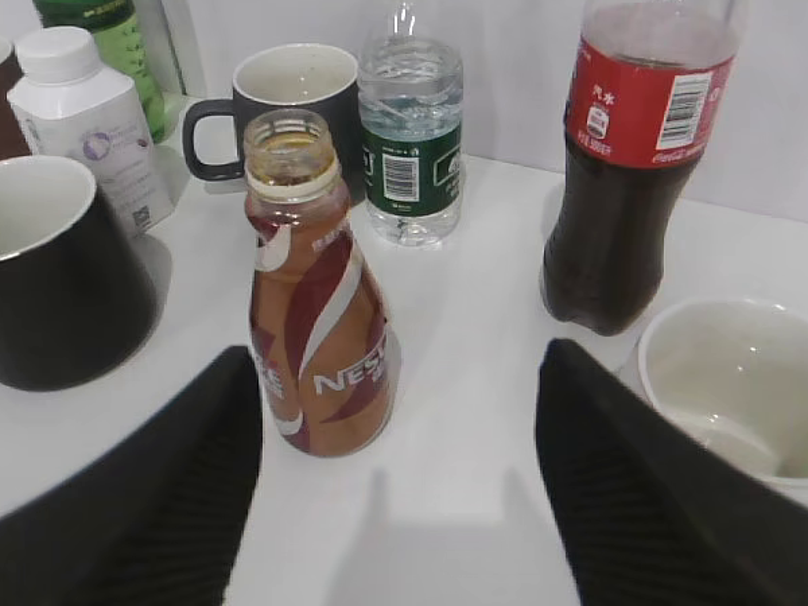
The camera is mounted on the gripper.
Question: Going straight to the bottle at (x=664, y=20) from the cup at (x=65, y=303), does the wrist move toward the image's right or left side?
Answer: right

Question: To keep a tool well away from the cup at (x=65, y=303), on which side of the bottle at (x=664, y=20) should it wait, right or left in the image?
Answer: right

